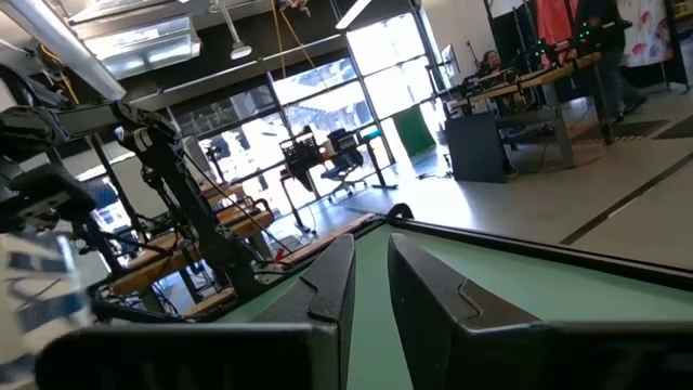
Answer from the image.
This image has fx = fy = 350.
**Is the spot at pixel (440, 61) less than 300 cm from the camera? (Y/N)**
N

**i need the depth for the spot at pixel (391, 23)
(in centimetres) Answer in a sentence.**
The spot at pixel (391, 23) has a depth from the camera of 397.1 cm.

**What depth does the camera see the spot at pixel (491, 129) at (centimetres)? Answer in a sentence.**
Along the camera's viewing axis, the spot at pixel (491, 129) is 282.4 cm out.

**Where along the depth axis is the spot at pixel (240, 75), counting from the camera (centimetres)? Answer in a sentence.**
The distance from the camera to the spot at pixel (240, 75) is 377.4 cm.

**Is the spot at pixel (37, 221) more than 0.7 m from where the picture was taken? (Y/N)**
N

